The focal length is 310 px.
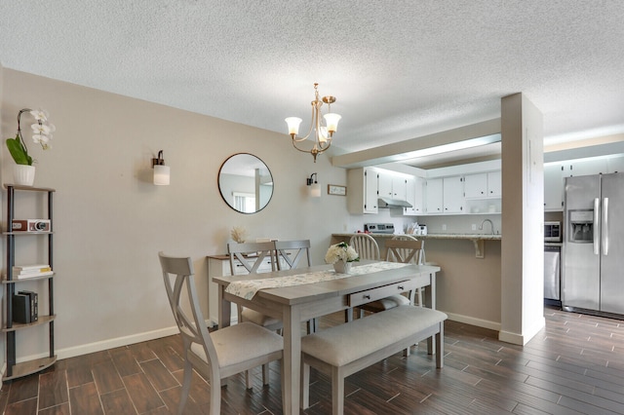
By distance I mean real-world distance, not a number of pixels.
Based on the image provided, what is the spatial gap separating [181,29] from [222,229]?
226 centimetres

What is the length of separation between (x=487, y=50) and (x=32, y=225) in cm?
368

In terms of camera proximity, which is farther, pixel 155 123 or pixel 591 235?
pixel 591 235

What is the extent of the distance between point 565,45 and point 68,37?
11.2ft

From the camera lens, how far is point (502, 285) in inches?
124

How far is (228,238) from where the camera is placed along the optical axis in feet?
12.6

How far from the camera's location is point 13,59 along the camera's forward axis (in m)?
2.41

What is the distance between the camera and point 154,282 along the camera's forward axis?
3250 millimetres

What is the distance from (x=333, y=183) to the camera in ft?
16.7

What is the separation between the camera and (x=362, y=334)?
6.54 feet

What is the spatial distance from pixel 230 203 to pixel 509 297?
3.18m

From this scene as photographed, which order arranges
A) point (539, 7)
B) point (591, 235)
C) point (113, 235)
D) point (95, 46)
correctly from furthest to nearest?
point (591, 235) → point (113, 235) → point (95, 46) → point (539, 7)

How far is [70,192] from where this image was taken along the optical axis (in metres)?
2.81

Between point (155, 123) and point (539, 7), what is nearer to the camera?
point (539, 7)

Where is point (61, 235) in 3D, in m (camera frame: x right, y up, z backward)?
(-2.19, -0.24, -2.76)

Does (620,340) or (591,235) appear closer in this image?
(620,340)

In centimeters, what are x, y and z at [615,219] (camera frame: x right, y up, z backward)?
(383, -15, -396)

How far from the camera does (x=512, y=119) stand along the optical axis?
3080mm

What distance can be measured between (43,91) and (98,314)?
2031 millimetres

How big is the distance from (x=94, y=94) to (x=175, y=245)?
1637 millimetres

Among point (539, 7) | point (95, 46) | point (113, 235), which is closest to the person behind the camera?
point (539, 7)

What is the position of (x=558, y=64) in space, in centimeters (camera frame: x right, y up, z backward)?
(194, 113, -248)

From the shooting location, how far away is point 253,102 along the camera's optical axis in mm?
3291
